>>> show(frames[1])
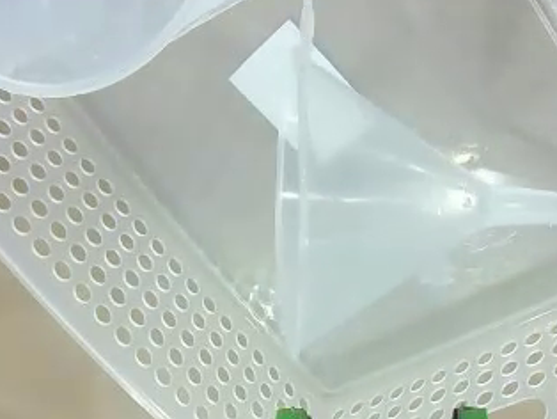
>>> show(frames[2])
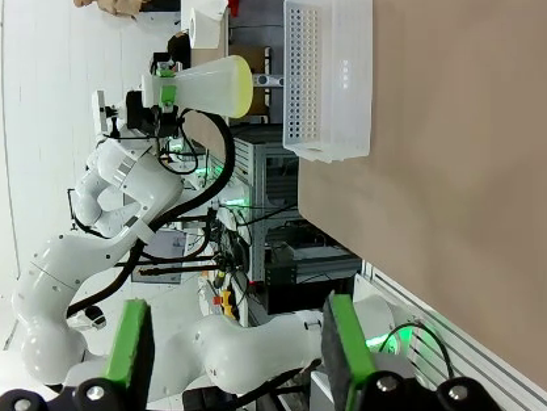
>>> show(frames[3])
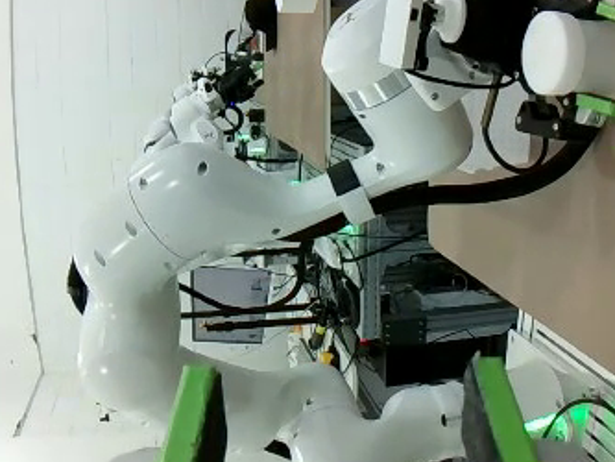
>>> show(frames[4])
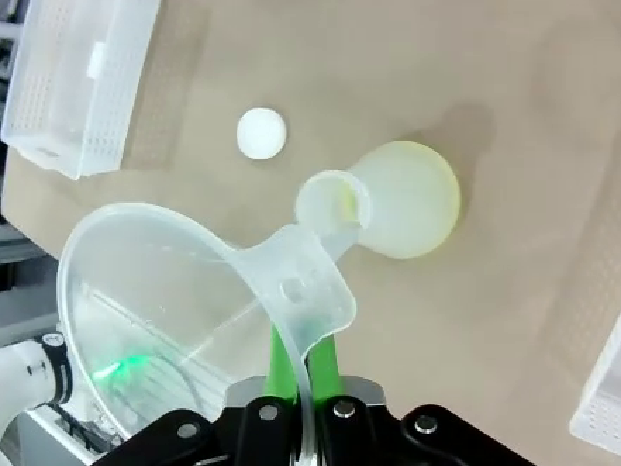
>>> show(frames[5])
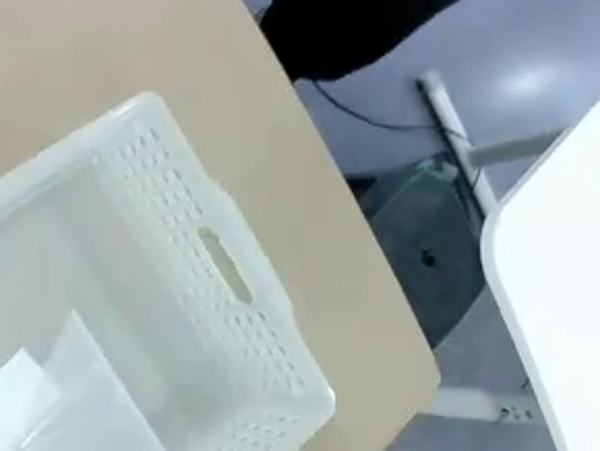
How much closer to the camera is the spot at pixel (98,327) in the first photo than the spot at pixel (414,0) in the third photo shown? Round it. 22 cm
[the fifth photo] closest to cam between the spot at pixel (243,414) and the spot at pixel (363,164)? the spot at pixel (243,414)
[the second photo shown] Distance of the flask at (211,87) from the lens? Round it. 74 cm
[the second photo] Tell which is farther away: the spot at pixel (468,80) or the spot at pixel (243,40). the spot at pixel (243,40)
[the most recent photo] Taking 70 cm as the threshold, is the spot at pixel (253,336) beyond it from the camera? no
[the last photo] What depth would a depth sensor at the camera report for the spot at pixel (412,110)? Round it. 197 cm
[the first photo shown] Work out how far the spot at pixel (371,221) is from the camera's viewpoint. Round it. 27 cm
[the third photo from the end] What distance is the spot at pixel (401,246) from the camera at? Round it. 193 cm
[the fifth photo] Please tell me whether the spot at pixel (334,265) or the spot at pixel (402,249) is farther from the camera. the spot at pixel (402,249)
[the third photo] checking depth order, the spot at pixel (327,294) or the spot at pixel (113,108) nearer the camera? the spot at pixel (327,294)
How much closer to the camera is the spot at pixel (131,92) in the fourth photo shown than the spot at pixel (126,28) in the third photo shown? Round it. 349 cm
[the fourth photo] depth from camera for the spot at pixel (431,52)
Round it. 44 cm
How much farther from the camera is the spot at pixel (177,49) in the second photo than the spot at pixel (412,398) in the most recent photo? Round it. 167 cm
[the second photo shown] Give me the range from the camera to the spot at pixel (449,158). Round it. 57 cm
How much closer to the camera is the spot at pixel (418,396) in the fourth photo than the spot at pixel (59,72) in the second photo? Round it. 338 cm
